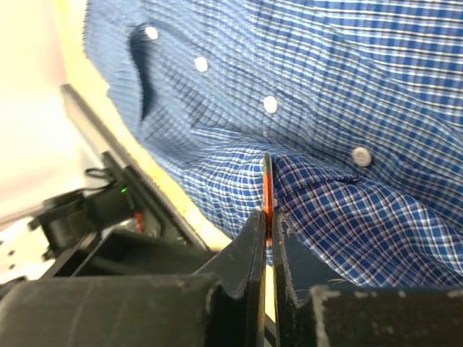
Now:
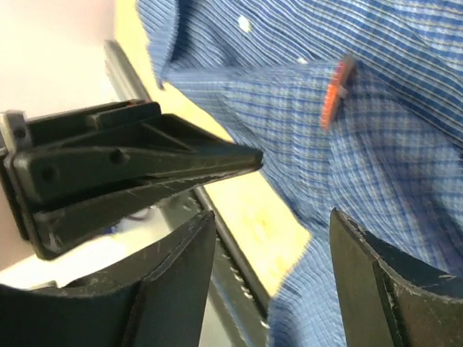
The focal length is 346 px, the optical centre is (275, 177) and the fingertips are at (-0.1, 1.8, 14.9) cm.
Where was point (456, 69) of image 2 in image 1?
[438, 112]
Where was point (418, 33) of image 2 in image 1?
[388, 76]
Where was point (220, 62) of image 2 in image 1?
[186, 106]
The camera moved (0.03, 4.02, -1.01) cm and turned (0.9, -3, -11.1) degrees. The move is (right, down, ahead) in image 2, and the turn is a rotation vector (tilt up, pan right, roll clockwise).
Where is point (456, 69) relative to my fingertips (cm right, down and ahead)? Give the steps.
Same point in image 1: (438, 112)
Lens distortion: small
Corrected for the turn = (438, 112) rotated by (-0.9, 3, 11.1) degrees = (470, 151)
Parallax in y = 151 - 69 = 82 px
Pixels from centre = 151 - 177 = -26 px
Depth = (focal length * move down - pixels from centre * move ahead) / parallax = (346 * 4.02 - (-26) * (-1.01)) / 82 = (1390.92 - 26.26) / 82 = 1364.66 / 82 = 16.6 cm
Right of the camera ≈ 8.8 cm
Down from the camera ≈ -5.3 cm
From the fingertips = (right, down, depth) - fingertips = (8.8, -5.3, 16.6) - (-0.1, 1.8, 14.9) = (8.9, -7.1, 1.7) cm
If I closed now, would that point be between the fingertips? no
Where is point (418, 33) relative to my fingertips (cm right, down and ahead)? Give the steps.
Same point in image 1: (388, 76)
Lens distortion: small
Corrected for the turn = (388, 76) rotated by (-0.9, 3, 11.1) degrees = (425, 106)
Parallax in y = 106 - 33 = 73 px
Pixels from centre = 106 - 177 = -71 px
Depth = (focal length * move down - pixels from centre * move ahead) / parallax = (346 * 4.02 - (-71) * (-1.01)) / 73 = (1390.92 - 71.71) / 73 = 1319.21 / 73 = 18.1 cm
Right of the camera = (x - centre x) * depth / focal length = (418 - 275) * 18.1 / 346 = 7.5 cm
Down from the camera = (y - centre y) * depth / focal length = (33 - 177) * 18.1 / 346 = -7.5 cm
From the fingertips = (right, down, depth) - fingertips = (7.5, -7.5, 18.1) - (-0.1, 1.8, 14.9) = (7.6, -9.3, 3.2) cm
If I closed now, would that point be between the fingertips? no
